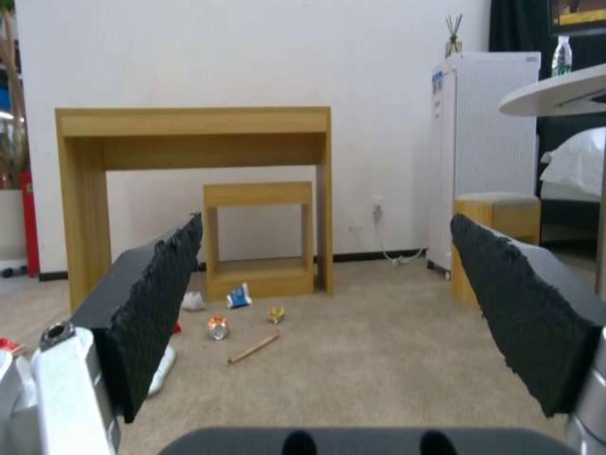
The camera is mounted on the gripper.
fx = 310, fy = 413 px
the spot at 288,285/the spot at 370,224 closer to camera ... the spot at 288,285
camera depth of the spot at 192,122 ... 153 cm
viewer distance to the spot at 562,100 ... 116 cm
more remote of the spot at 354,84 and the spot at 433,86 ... the spot at 354,84
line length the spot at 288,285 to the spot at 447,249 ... 100 cm
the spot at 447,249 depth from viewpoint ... 185 cm
